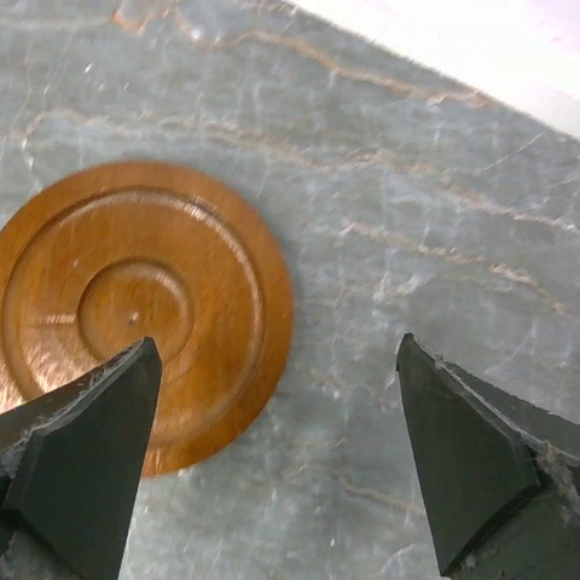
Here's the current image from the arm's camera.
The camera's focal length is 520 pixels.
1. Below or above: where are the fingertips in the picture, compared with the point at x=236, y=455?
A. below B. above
B
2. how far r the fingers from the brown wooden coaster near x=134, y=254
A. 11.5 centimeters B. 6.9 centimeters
B
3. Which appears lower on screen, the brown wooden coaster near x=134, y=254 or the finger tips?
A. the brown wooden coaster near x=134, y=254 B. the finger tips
B
